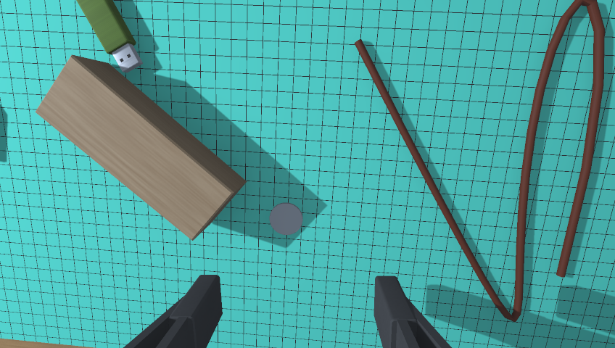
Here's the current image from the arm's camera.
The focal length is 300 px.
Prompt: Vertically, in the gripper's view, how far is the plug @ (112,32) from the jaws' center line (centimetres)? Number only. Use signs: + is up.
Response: 12.7

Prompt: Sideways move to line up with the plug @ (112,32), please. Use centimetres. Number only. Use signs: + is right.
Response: -10.9

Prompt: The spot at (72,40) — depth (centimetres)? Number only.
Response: 18.2

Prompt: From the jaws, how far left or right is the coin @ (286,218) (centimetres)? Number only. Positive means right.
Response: -1.1

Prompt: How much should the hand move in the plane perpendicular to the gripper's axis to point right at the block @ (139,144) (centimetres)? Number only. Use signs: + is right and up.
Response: (-8.7, 6.5)

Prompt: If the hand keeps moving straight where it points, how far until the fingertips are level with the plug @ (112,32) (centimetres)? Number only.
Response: 5.6

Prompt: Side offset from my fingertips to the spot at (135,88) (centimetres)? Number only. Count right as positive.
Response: -10.1

